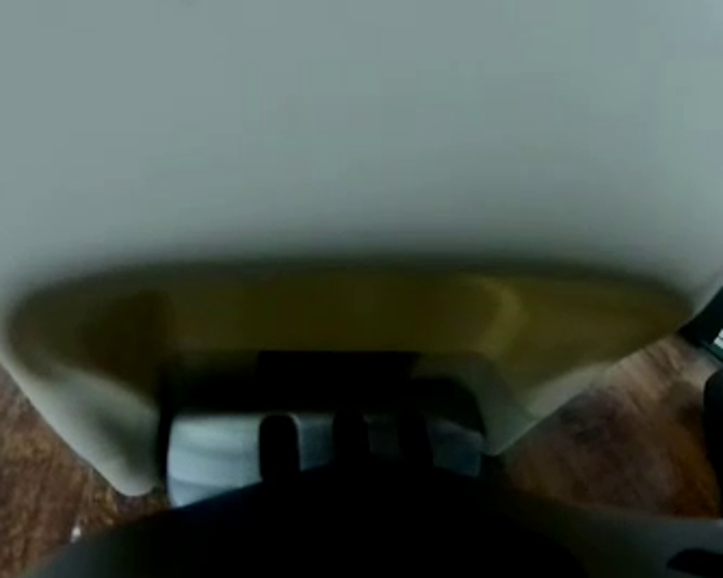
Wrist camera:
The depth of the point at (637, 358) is 278mm.
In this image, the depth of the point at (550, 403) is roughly 113mm.
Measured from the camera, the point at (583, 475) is 148mm away.
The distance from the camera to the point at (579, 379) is 101mm.
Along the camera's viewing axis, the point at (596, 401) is 203mm out.
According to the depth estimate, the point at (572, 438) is 169mm from the camera.
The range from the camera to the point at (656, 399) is 227mm.
